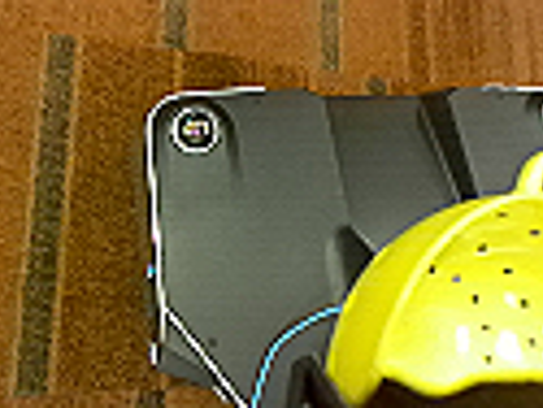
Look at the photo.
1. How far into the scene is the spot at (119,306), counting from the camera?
66.5 cm
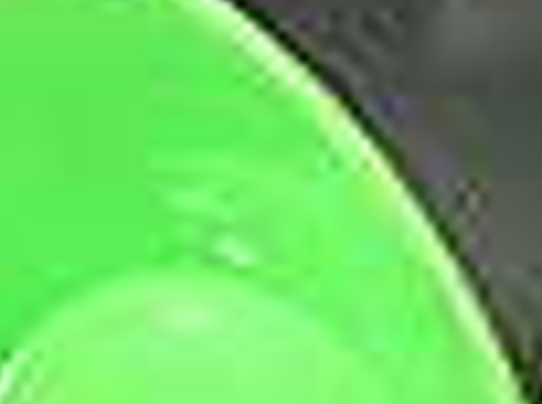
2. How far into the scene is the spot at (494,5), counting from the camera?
43.4 cm
